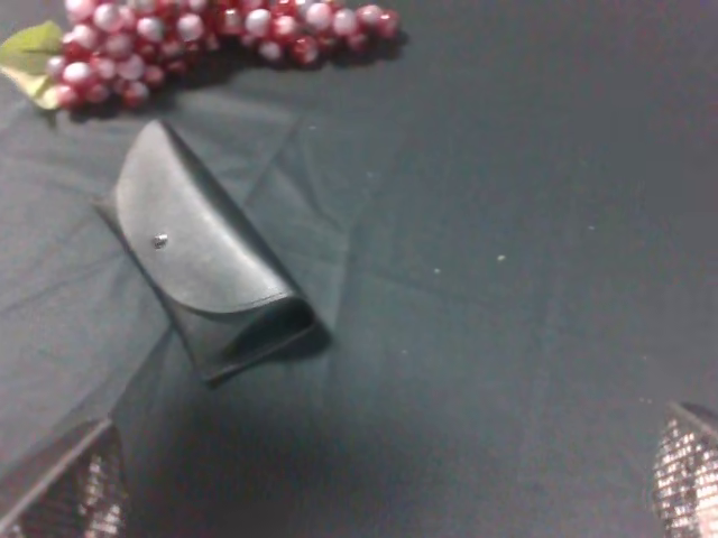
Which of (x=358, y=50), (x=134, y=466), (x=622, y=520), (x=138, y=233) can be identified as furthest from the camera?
(x=358, y=50)

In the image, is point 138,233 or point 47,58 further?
point 47,58

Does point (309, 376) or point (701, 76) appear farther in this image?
point (701, 76)

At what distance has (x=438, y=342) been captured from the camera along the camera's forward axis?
1.267ft

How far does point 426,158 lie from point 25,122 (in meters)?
0.294

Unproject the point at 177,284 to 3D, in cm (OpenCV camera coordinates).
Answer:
(-10.3, 0.6, 39.1)

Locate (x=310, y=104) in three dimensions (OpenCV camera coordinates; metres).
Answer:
(-0.034, -0.125, 0.502)

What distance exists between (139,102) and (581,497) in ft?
1.317

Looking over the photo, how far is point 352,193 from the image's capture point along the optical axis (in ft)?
1.483

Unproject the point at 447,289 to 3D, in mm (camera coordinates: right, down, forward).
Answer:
(54, 10, 405)

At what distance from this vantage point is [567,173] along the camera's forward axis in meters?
0.449

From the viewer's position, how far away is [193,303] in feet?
1.263

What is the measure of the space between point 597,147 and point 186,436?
321mm

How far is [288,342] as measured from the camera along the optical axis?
1.291 ft

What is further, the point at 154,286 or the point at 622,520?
the point at 154,286

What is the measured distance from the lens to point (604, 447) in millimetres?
346

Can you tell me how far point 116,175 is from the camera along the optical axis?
467 mm

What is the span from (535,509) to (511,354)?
0.084 meters

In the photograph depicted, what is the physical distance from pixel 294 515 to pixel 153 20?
346 mm

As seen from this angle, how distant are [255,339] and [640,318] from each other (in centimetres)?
21.8

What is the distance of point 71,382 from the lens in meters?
0.390

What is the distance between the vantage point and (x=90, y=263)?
42.9 centimetres

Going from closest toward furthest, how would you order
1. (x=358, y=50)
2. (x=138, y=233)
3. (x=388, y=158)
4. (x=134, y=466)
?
(x=134, y=466)
(x=138, y=233)
(x=388, y=158)
(x=358, y=50)
